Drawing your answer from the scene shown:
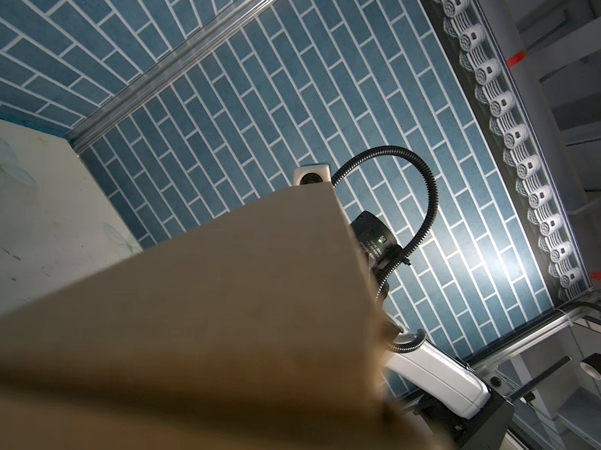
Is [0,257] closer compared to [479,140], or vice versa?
[0,257]

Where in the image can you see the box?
(212, 315)

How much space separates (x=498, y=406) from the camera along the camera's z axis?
377mm

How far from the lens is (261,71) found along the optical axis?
2.129ft

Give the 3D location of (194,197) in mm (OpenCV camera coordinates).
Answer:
(-275, -64, 650)

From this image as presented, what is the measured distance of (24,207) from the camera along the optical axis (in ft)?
1.136

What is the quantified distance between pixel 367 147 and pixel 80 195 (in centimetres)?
64.7

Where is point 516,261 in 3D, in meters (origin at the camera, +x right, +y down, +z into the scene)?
(0.567, 0.096, 0.754)

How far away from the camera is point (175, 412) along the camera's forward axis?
54 millimetres

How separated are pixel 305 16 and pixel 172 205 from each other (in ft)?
1.736

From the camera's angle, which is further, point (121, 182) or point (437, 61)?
point (437, 61)

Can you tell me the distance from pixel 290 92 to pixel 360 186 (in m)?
0.278

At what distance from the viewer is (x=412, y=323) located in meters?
0.736

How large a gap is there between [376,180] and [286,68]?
13.28 inches

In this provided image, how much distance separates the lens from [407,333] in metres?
0.365

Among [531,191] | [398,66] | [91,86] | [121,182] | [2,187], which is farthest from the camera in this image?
[531,191]

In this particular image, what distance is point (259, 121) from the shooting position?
2.149ft

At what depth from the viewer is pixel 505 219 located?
74.1 cm
